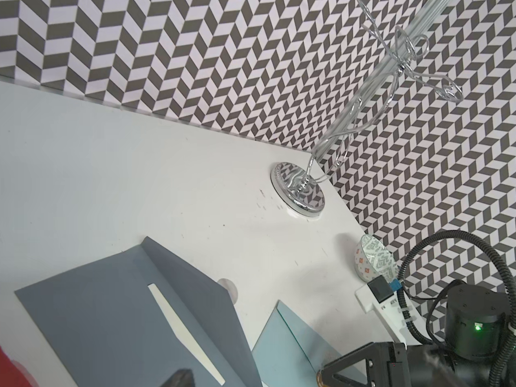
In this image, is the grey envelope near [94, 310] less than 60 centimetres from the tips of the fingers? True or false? true
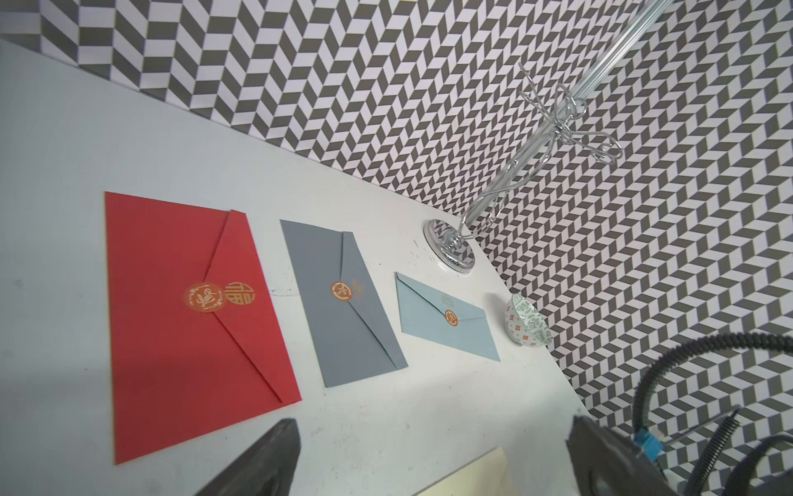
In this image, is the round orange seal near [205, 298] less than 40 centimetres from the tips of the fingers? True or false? true
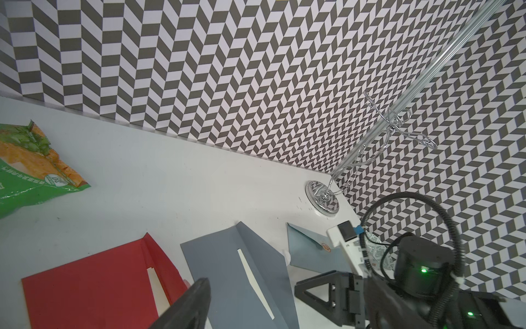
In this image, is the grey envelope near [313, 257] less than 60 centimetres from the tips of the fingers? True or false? true
